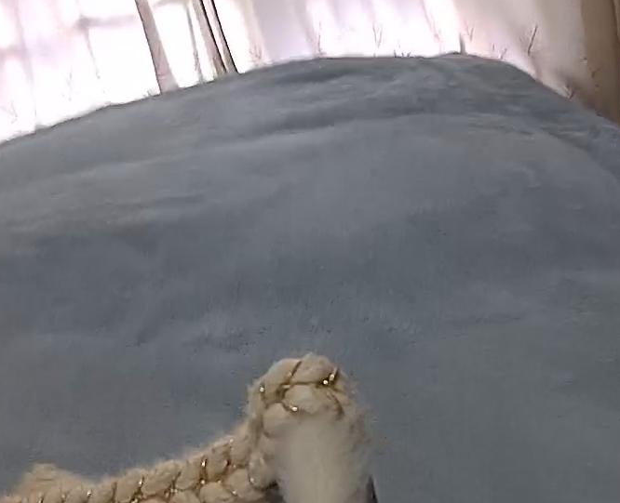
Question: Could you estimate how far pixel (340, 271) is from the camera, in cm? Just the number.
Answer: 42.0

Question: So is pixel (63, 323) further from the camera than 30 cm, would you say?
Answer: Yes

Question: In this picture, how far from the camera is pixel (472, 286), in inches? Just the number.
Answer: 15.0

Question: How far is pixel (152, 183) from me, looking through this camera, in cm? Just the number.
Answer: 61.8

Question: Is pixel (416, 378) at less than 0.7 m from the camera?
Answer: Yes

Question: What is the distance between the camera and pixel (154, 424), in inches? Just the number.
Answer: 12.2

